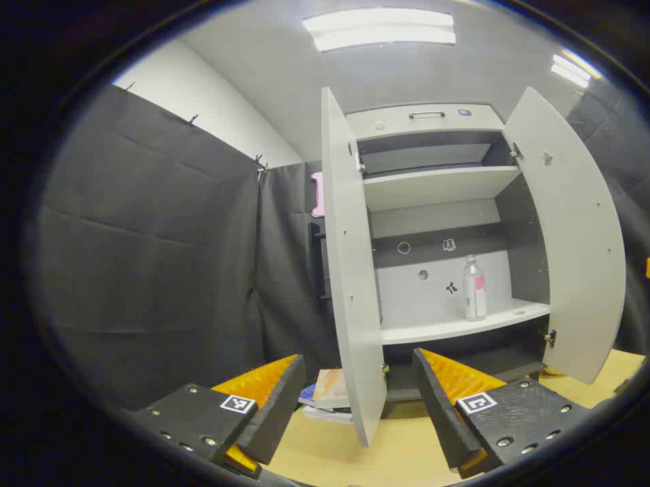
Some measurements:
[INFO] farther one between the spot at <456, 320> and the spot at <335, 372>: spot at <335, 372>
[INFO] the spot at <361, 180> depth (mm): 542
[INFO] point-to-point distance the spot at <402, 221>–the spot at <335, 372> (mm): 765
